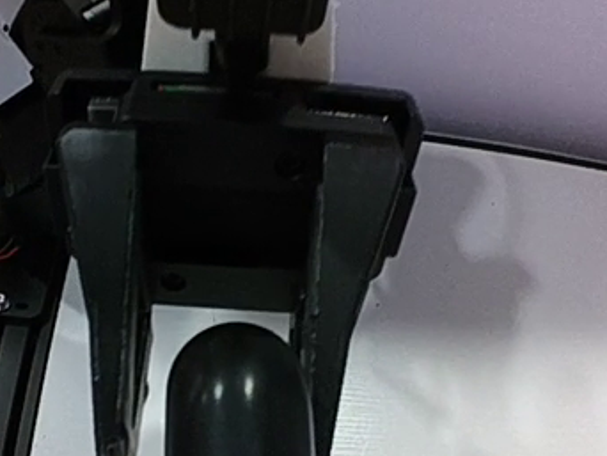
Is it pixel [32, 275] or pixel [536, 25] that's closer to the camera?
Answer: pixel [32, 275]
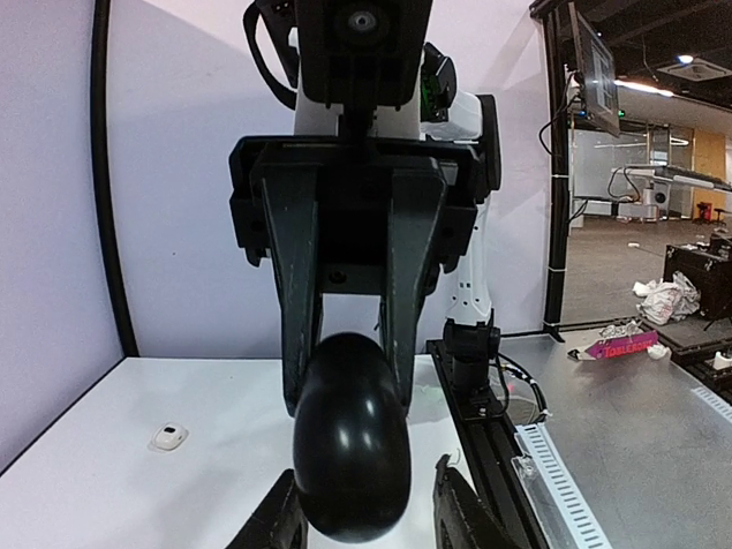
Is it pixel [506, 108] or pixel [287, 171] that's closer to the camera?
Answer: pixel [287, 171]
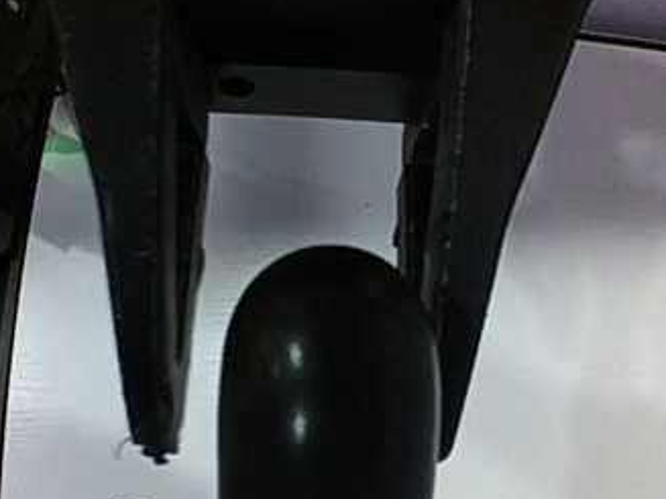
Is it pixel [449, 251] or pixel [634, 278] that's closer to the camera?
Answer: pixel [449, 251]
